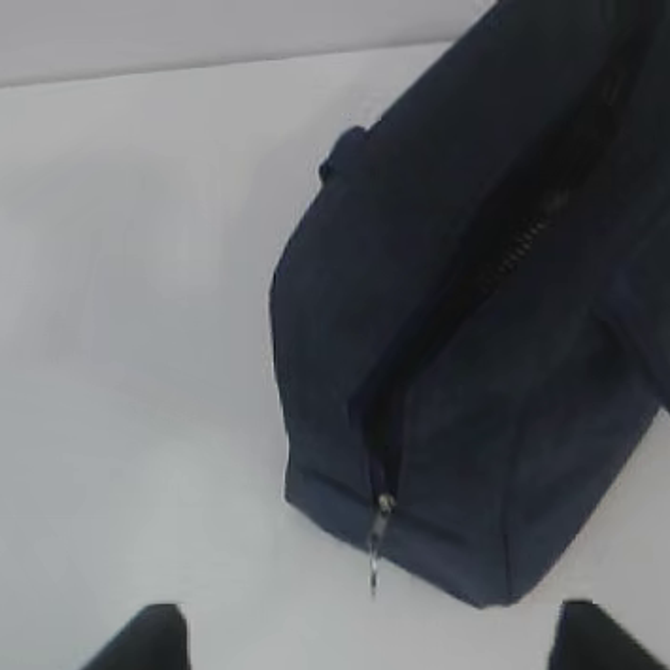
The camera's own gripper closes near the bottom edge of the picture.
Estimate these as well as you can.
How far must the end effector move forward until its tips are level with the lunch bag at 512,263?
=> 21.2 cm.
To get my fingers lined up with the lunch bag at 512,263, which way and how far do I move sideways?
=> Right by 5.1 cm.
